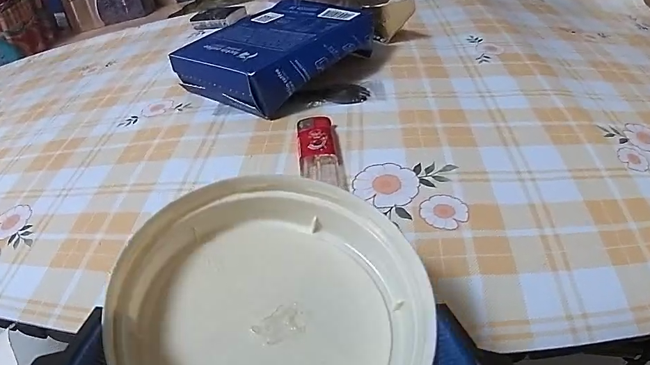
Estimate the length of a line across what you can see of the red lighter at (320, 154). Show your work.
True span ≈ 2.7 cm
Edge pixels: (298, 160), (340, 150)
Span in pixels = √((340 − 298)² + (160 − 150)²) = 43 px
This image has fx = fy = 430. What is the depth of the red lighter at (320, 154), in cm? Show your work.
Distance from the camera = focal length × true span / span in pixels = 430 × 2.7 / 43 = 27.0 cm
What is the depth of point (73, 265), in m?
0.235
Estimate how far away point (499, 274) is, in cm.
17.8
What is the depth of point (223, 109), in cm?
34.8
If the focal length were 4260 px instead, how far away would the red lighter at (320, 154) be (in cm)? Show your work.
Distance from the camera = focal length × true span / span in pixels = 4260 × 2.7 / 43 = 267.5 cm
